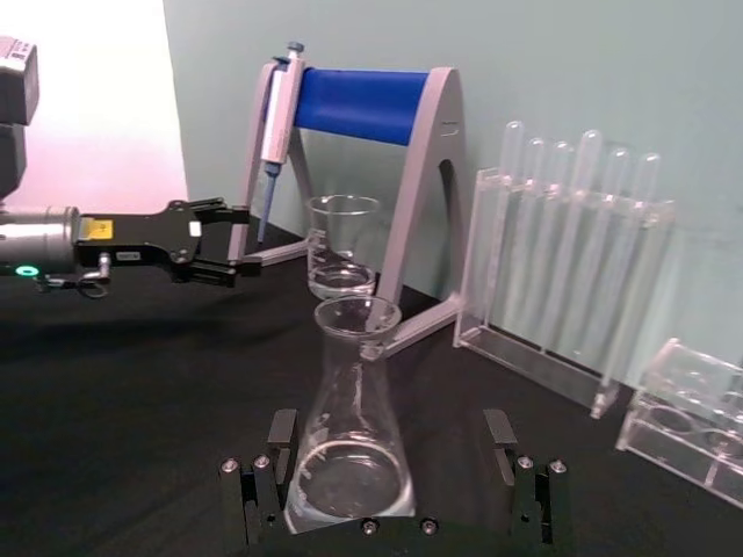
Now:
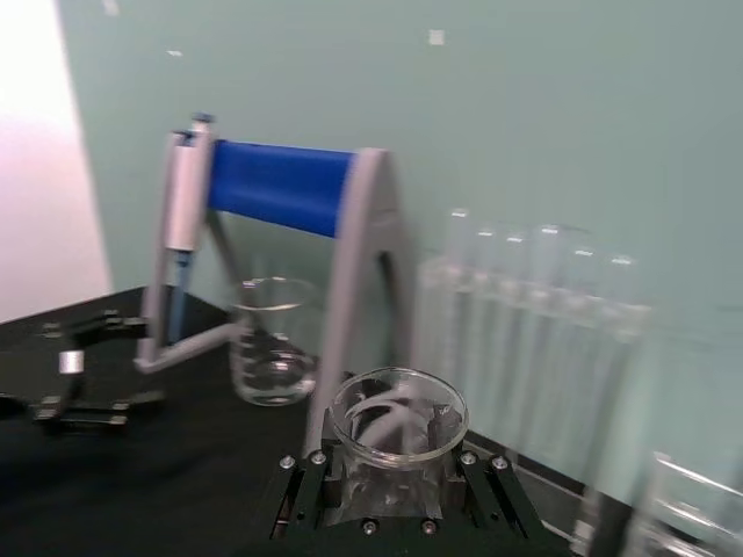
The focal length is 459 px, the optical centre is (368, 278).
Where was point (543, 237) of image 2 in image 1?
[586, 141]
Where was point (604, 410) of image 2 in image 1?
[630, 304]
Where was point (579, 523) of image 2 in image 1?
[598, 392]
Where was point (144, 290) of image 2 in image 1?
hidden
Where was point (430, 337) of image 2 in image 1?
[482, 236]
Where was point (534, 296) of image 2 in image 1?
[575, 197]
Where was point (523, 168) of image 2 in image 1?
[574, 89]
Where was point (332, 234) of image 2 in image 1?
[406, 143]
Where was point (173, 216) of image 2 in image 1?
[267, 133]
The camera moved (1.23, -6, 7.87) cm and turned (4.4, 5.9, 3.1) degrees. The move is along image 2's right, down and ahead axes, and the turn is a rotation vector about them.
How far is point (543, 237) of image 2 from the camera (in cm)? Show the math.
Match in image 1: (586, 141)
Lens distortion: small
Without the rotation = (586, 141) rotated by (-4.4, -5.9, -3.1) degrees = (521, 174)
Parallax in y = 174 - 237 = -63 px
Pixels from centre = 174 - 278 = -104 px
Depth = (focal length × move down - pixels from centre × move ahead) / parallax = (459 × (-6) - (-104) × 7.87) / (-63) = (-2754 - (-818.48)) / (-63) = -1935.52 / (-63) = 30.7 cm
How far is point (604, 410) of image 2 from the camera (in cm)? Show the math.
Match in image 1: (630, 304)
Lens distortion: small
Without the rotation = (630, 304) rotated by (-4.4, -5.9, -3.1) degrees = (574, 325)
Parallax in y = 325 - 410 = -85 px
Pixels from centre = 325 - 278 = 47 px
Depth = (focal length × move down - pixels from centre × move ahead) / parallax = (459 × (-6) - 47 × 7.87) / (-85) = (-2754 - 369.89) / (-85) = -3123.89 / (-85) = 36.8 cm
